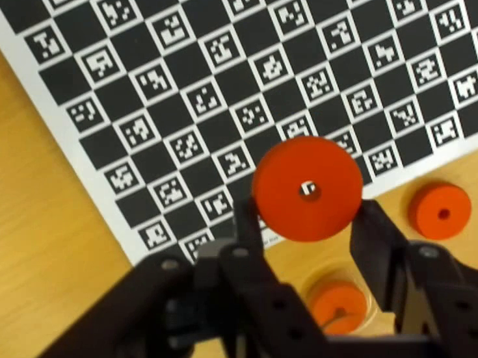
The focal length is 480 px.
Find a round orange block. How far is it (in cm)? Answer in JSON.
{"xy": [307, 176], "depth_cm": 15.6}
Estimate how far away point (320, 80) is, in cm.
26.1
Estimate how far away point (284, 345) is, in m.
0.085
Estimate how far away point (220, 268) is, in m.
0.120
